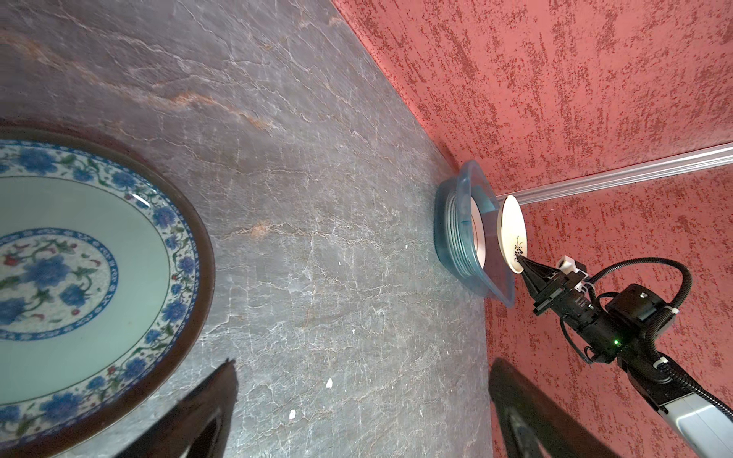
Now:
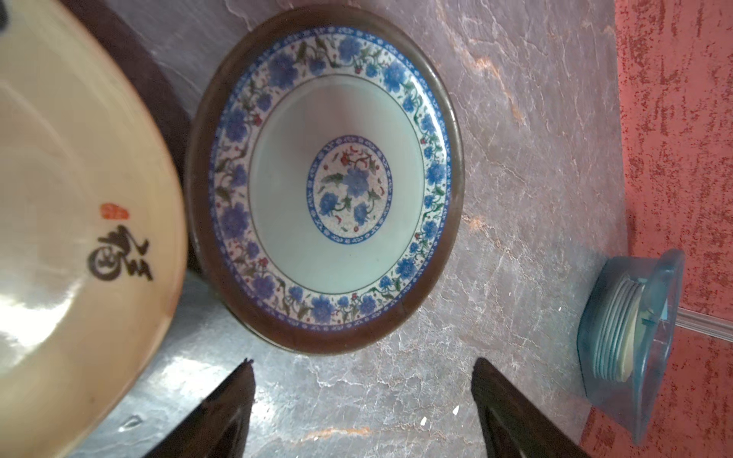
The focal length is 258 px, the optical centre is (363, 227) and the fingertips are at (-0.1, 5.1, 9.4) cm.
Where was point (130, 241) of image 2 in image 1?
out of view
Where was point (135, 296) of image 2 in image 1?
out of view
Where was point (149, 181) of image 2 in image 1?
out of view
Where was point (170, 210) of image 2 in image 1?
out of view
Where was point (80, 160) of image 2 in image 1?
out of view
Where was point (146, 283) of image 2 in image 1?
out of view
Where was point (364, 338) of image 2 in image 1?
[129, 405]
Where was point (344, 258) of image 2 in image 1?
[74, 345]
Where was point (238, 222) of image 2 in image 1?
out of view
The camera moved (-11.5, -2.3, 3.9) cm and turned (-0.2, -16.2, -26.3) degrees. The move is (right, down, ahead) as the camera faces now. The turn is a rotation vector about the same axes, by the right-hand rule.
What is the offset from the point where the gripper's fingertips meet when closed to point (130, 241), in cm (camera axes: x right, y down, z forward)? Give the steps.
In image 1: out of view, so can't triangulate
Depth ≈ 8.7 cm
Right of the camera = (x - centre x) * depth / focal length = (130 - 363) * 8.7 / 258 = -7.9 cm
Down from the camera = (y - centre y) * depth / focal length = (241 - 227) * 8.7 / 258 = 0.5 cm
Offset = (right, down, depth) - fingertips = (-7.9, 0.5, 8.7) - (-0.1, 5.1, 9.4) = (-7.8, -4.6, -0.7) cm
Between the fingers? no
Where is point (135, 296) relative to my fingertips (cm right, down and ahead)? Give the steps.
In image 1: out of view, so can't triangulate
Depth ≈ 8.8 cm
Right of the camera ≈ -7.8 cm
Down from the camera ≈ 2.2 cm
Offset = (right, down, depth) - fingertips = (-7.8, 2.2, 8.8) - (-0.1, 5.1, 9.4) = (-7.7, -2.9, -0.6) cm
Between the fingers? no
